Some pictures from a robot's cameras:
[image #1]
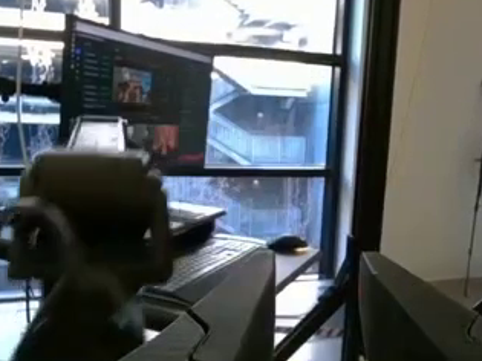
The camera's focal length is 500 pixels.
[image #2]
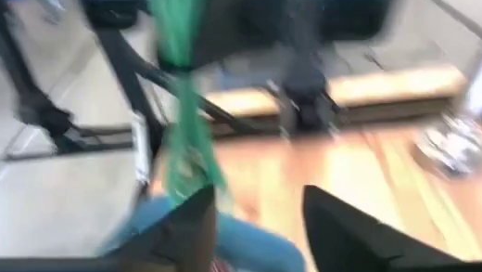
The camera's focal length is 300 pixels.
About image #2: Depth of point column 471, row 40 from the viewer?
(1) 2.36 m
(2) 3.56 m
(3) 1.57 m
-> 1
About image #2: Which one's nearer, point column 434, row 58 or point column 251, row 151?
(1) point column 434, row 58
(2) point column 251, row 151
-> 2
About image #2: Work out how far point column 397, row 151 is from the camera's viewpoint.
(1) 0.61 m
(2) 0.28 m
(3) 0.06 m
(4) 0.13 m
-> 1
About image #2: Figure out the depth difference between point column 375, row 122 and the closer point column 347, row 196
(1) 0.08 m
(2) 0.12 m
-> 2
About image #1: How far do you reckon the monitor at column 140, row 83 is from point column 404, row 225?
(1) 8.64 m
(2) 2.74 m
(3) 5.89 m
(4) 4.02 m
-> 2
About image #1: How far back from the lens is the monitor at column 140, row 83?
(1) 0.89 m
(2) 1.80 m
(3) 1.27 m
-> 3
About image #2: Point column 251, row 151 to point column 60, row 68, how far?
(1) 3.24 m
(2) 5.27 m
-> 1
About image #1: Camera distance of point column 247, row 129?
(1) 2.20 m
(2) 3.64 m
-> 2
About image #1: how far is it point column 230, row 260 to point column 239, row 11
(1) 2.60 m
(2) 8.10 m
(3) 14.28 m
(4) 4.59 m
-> 1
